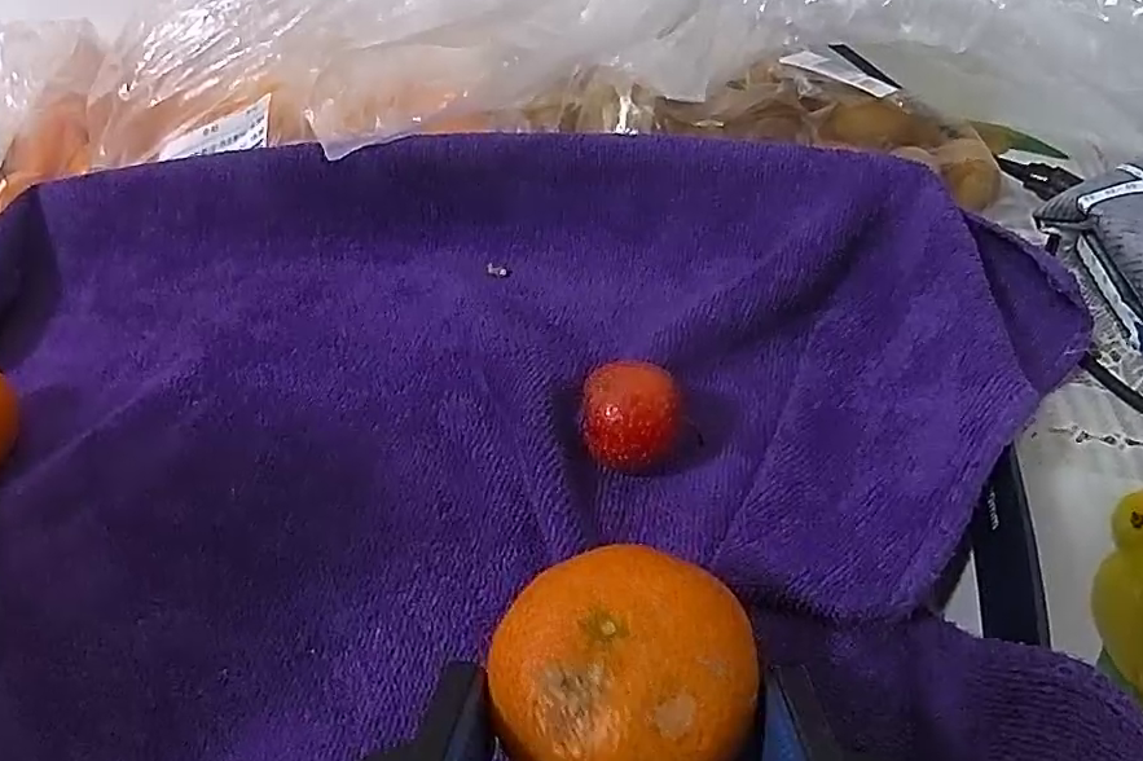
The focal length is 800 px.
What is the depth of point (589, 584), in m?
0.112
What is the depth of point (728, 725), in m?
0.103
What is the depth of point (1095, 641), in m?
0.140
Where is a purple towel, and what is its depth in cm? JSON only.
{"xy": [298, 329], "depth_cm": 20.9}
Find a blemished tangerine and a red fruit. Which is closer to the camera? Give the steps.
Blemished tangerine: pixel (624, 674), depth: about 10.2 cm
Red fruit: pixel (631, 413), depth: about 15.6 cm
Comparison: 10.2 < 15.6
Closer: blemished tangerine
